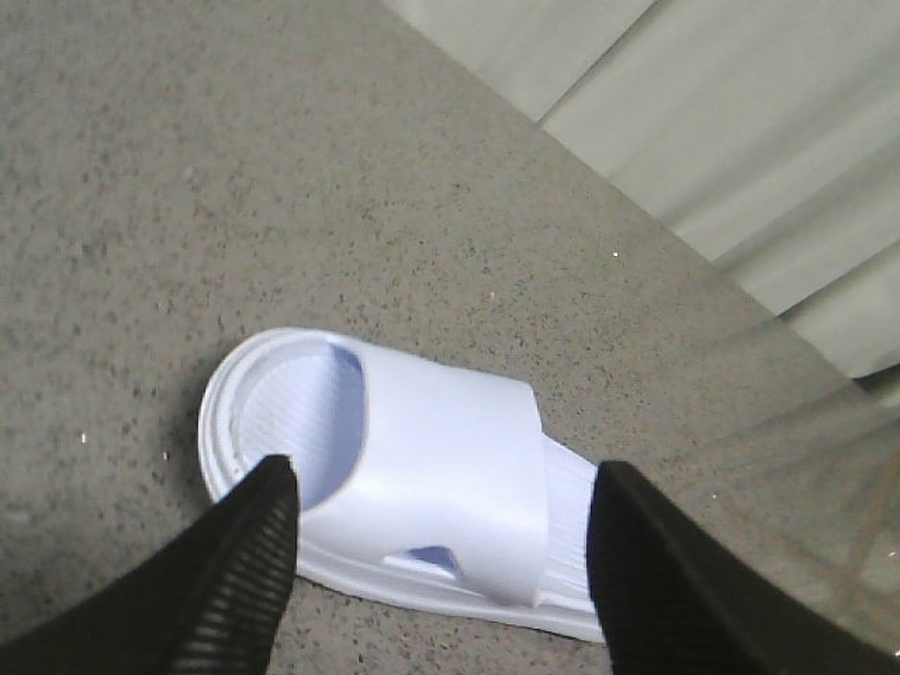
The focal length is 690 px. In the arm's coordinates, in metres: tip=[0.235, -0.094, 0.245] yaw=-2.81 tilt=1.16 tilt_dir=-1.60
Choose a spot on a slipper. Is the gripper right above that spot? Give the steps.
Slipper: at (442, 506)
Spot straight below the gripper: (125, 653)
Gap right in the image ≈ 0.077 m
Gap up in the image ≈ 0.051 m
Image right, in the arm's axes = (cos(yaw), sin(yaw)) = (cos(-2.81), sin(-2.81)) = (-0.946, -0.326)
Image up, in the arm's axes = (-sin(yaw), cos(yaw)) = (0.326, -0.946)
Move = gap right · image right + gap up · image up = 0.077 · (-0.946, -0.326) + 0.051 · (0.326, -0.946) = (-0.056, -0.073) m
New position = tip + move = (0.235, -0.094) + (-0.056, -0.073) = (0.179, -0.167) m
Distance to move = √((-0.056)² + (-0.073)²) = 0.092 m
Lined up (within 0.02 m)? 0.092 ≥ 0.02, so no
